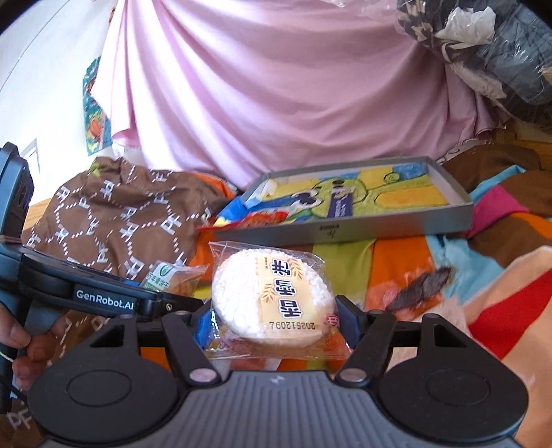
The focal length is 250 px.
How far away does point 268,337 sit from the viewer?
0.331ft

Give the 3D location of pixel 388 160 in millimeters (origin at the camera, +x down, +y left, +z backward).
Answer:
(-157, -218, -461)

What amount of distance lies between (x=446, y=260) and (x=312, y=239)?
0.16 metres

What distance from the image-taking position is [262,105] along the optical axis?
50.7 cm

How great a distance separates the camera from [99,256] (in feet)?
1.11

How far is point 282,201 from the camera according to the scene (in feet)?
1.57

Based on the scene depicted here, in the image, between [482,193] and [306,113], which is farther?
[306,113]

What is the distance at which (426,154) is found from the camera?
444 mm

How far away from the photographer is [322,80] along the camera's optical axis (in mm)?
472

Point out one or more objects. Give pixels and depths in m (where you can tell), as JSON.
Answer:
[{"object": "clear wrapper", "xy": [273, 298]}, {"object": "dried-fruit packet", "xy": [419, 286], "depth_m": 0.223}, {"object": "box", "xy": [397, 222], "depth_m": 0.267}]

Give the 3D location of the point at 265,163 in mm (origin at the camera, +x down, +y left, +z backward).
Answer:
(-166, 30, -543)

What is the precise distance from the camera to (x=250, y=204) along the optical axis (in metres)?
0.46

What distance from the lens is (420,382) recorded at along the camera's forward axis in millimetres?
48

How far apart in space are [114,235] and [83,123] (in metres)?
0.74

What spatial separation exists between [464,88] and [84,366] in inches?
27.01

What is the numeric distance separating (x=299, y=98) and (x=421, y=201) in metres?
0.33

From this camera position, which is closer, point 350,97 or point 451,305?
point 451,305

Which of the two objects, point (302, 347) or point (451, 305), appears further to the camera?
point (451, 305)
